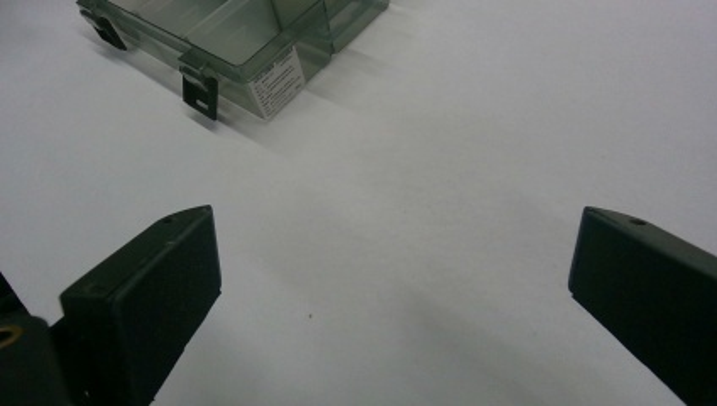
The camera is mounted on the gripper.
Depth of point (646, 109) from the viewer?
Depth: 0.188 m.
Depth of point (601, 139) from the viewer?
Depth: 0.182 m.
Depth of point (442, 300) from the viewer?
Depth: 0.155 m.
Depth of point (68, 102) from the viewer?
Depth: 0.250 m.
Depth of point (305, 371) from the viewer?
Depth: 0.149 m.
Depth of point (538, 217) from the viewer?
Depth: 0.167 m.
